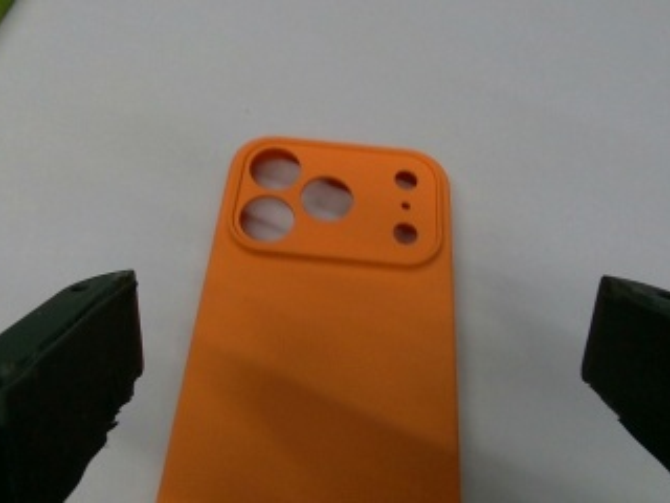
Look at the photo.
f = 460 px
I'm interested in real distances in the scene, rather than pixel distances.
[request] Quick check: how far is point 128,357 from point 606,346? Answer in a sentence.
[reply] Point 606,346 lies at a distance from point 128,357 of about 8.7 cm.
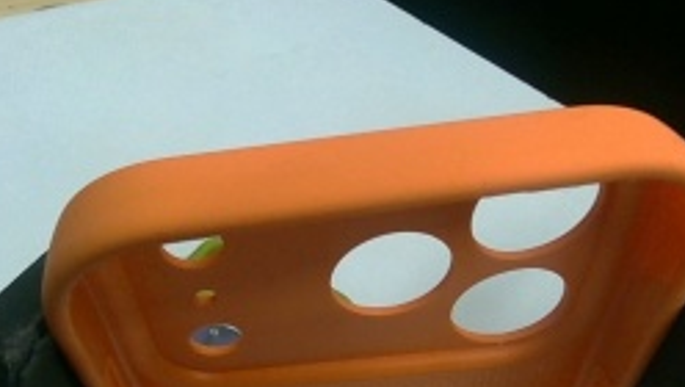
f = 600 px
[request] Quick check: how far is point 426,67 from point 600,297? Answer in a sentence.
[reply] Point 600,297 lies at a distance from point 426,67 of about 38.5 cm.
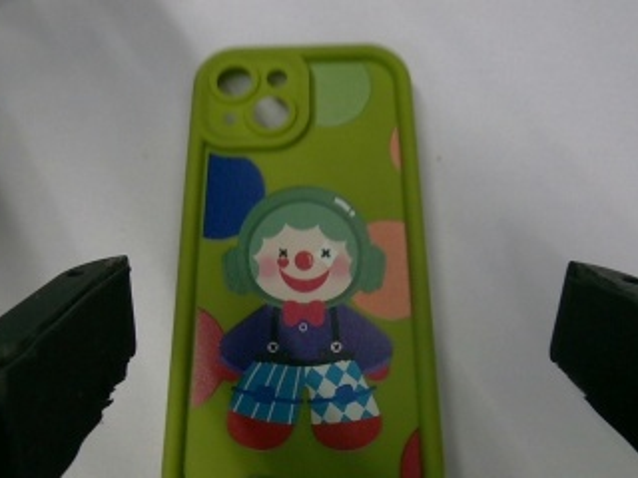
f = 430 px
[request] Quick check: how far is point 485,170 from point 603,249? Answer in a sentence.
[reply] Point 603,249 lies at a distance from point 485,170 of about 4.5 cm.
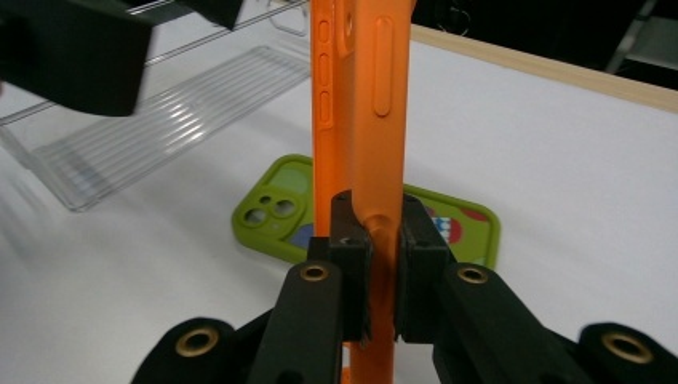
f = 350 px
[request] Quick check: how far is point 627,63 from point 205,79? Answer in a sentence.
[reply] Point 205,79 lies at a distance from point 627,63 of about 159.3 cm.
